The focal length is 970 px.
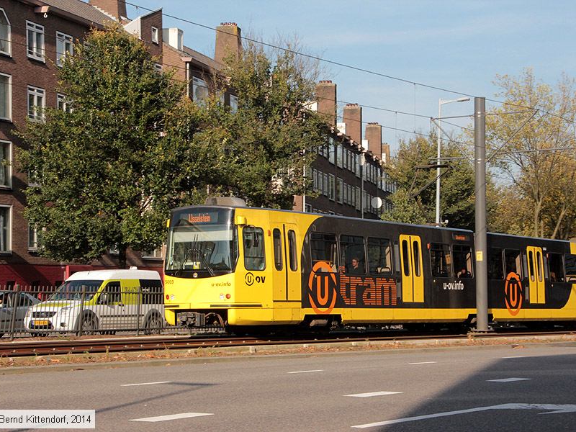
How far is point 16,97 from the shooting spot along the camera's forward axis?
45.4m

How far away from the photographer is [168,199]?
39729 mm

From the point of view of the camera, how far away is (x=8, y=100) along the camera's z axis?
45.0 meters

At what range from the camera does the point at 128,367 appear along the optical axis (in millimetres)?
16790

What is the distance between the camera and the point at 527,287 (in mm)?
33325

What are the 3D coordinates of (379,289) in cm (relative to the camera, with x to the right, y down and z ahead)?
(259, 206, 2739)

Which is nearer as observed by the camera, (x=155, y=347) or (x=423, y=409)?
(x=423, y=409)

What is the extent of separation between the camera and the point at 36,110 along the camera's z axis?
40.8 meters

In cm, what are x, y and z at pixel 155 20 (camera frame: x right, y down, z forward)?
(-764, -1124, 5596)

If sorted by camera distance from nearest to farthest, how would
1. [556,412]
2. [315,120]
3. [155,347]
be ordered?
[556,412] < [155,347] < [315,120]

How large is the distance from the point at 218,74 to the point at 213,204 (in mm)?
27199

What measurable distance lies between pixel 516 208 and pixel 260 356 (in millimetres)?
44566

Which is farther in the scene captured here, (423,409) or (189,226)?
(189,226)

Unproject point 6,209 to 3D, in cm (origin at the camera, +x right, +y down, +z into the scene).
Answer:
(-1291, -31, 4478)

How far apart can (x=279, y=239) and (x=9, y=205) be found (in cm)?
2383

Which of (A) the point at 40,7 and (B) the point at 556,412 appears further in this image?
(A) the point at 40,7

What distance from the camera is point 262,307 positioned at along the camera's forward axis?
23746 mm

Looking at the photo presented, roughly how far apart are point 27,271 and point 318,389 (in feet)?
115

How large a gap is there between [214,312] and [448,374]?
9957 millimetres

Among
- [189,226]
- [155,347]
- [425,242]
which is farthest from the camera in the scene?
[425,242]

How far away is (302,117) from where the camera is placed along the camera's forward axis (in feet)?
152

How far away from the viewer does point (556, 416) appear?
9.47 meters

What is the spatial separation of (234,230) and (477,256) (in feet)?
26.9
